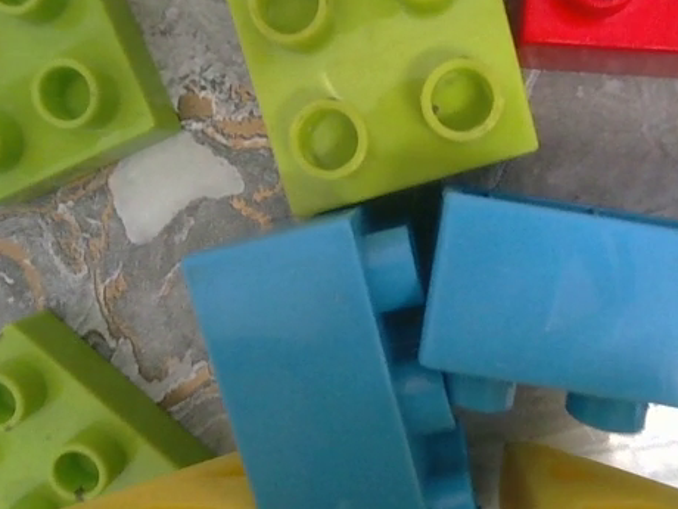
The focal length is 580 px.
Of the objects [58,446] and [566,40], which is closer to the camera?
[566,40]

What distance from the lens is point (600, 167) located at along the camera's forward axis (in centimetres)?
8.5

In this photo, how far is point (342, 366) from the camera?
6.2cm

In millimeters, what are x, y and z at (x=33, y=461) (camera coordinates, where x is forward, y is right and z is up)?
(95, -48, -33)

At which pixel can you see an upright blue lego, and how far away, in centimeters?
(333, 418), 6.4 centimeters

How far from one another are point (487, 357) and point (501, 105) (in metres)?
0.029

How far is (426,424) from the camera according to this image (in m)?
0.065

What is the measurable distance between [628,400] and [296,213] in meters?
0.045

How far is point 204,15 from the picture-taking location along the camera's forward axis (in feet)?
0.297

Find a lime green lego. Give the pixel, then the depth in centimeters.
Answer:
[372,34], 6.9 centimeters

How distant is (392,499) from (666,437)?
54 millimetres

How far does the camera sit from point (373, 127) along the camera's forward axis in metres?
0.070

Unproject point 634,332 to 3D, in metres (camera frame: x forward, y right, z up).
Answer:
(0.058, 0.031, -0.008)

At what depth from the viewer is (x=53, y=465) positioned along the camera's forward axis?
0.300 feet

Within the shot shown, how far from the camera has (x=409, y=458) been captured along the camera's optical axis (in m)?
0.063

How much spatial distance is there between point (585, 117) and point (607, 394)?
0.146 feet

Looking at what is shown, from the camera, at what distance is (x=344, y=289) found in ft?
0.201

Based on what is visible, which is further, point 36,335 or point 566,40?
point 36,335
